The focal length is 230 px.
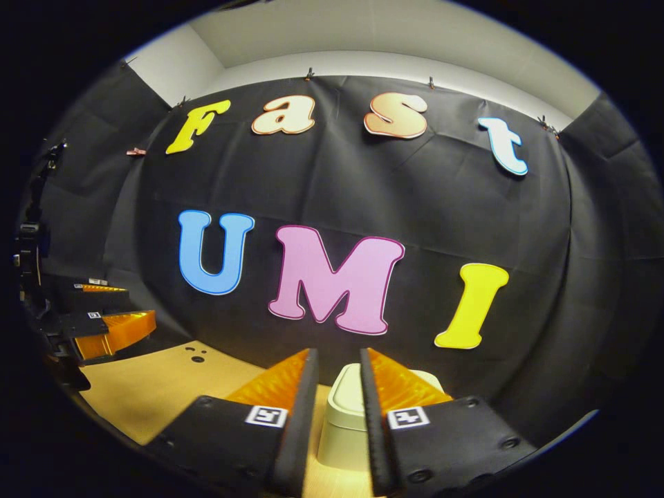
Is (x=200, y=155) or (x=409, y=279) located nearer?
(x=409, y=279)

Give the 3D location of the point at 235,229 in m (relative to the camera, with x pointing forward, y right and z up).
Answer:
(0.631, -0.293, 0.070)

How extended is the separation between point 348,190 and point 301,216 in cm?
15.3

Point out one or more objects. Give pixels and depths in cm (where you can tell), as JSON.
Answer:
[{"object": "worktop", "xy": [154, 386]}, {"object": "bin", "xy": [348, 422], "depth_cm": 22.8}]

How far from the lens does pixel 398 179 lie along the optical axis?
0.564 metres

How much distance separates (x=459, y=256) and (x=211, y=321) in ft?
2.850

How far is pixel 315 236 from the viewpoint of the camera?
600mm

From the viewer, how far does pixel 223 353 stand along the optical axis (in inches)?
30.94

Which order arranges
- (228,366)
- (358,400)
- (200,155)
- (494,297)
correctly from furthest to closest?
1. (228,366)
2. (200,155)
3. (494,297)
4. (358,400)

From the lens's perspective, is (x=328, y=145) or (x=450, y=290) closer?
(x=450, y=290)

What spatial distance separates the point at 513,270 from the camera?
494 millimetres

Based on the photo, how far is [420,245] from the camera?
55.4 cm

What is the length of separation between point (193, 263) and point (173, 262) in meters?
0.116

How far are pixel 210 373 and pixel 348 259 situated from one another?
27.16 inches

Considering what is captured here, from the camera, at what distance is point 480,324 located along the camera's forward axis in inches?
20.36

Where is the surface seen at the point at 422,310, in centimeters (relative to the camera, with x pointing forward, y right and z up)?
(55.8, 25.0, -19.3)

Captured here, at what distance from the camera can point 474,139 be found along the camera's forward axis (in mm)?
514

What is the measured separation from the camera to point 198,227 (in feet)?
2.104
